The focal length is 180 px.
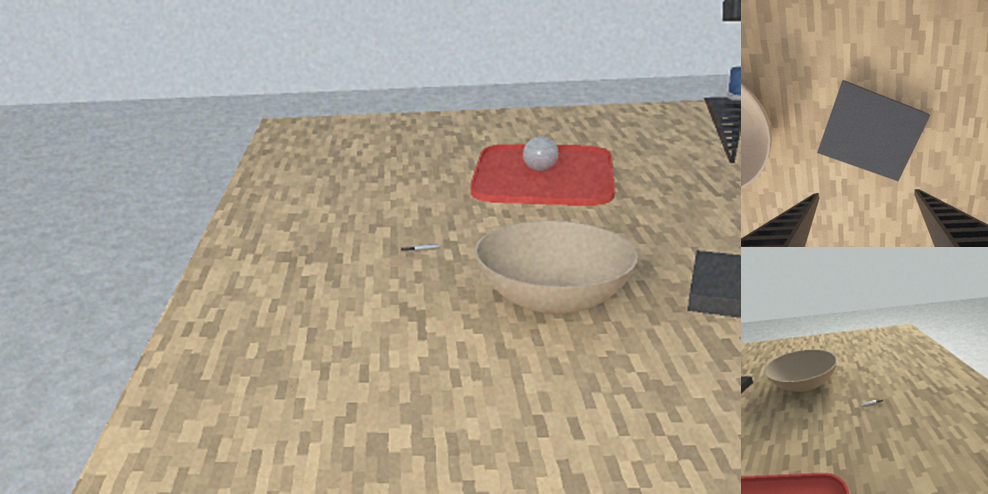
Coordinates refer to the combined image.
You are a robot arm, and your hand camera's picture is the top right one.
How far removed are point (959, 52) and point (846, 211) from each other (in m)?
0.337

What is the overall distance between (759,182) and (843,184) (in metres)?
0.154

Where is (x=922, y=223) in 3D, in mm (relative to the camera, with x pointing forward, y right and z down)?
(356, 113, 195)

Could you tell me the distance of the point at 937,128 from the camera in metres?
0.309

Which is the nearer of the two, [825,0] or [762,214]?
[825,0]

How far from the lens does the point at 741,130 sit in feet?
0.997

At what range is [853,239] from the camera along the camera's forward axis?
36.5 cm

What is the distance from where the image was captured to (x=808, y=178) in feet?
1.087

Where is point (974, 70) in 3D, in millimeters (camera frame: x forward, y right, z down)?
(286, 173, -83)

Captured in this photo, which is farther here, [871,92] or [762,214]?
[762,214]

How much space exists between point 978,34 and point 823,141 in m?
0.287

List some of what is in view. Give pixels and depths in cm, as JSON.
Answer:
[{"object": "box", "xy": [871, 131], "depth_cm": 28.7}]

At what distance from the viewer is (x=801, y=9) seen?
26.4 centimetres

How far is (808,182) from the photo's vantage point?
0.333m

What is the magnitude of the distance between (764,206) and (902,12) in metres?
0.410

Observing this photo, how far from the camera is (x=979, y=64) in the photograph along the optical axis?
0.284m

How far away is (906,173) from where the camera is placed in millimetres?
329
